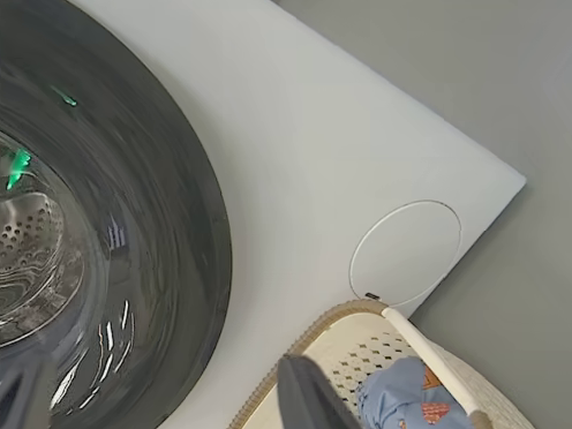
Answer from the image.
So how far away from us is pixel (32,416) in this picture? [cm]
About 8.7 cm.
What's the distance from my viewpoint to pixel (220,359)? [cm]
About 52.5 cm.
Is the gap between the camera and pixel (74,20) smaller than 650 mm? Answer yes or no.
Yes.
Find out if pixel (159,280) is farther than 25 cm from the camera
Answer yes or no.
Yes.
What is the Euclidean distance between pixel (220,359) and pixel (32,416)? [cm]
About 45.0 cm.
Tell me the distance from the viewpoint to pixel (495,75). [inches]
About 26.2 in.
